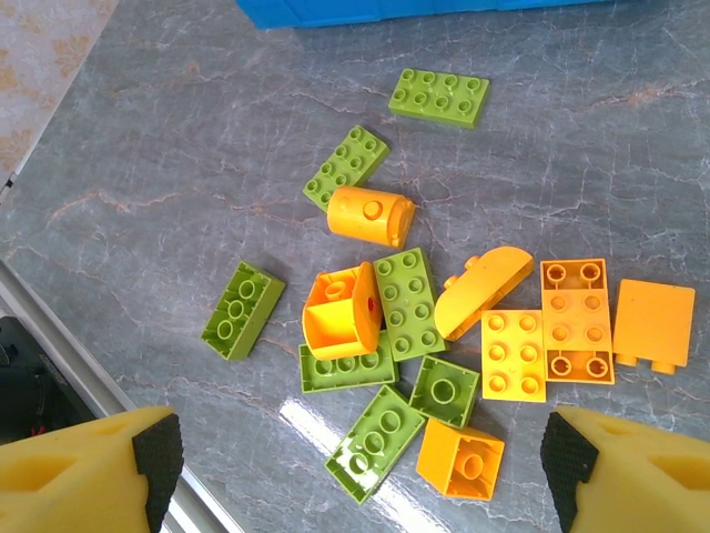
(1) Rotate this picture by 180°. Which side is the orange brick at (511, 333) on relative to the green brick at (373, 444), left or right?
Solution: left
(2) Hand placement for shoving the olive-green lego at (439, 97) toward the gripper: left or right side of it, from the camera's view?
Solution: right
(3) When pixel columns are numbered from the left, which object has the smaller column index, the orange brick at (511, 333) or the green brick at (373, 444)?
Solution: the green brick
